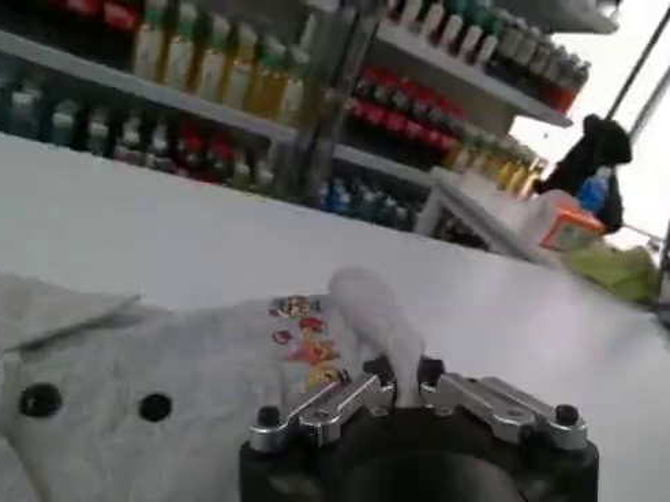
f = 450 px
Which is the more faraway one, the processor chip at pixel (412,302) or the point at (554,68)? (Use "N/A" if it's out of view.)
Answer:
N/A
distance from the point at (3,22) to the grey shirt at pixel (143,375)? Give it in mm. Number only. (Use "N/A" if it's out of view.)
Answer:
1121
